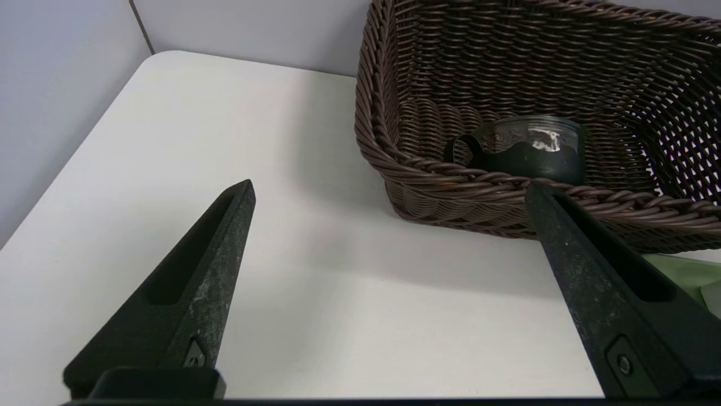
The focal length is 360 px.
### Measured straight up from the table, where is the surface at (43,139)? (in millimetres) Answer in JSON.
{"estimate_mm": 20}

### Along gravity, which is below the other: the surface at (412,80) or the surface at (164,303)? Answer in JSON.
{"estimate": "surface at (412,80)"}

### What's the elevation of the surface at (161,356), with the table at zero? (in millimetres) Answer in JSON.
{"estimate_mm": 172}

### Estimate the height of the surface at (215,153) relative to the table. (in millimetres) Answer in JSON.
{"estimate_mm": 0}

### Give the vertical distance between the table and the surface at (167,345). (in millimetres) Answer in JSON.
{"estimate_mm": 171}

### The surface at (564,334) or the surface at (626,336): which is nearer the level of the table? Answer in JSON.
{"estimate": "surface at (564,334)"}

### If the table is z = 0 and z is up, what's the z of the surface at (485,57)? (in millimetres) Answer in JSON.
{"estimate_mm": 56}

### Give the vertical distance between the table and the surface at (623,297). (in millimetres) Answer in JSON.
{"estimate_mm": 173}

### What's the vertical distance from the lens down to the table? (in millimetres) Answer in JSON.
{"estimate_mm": 240}

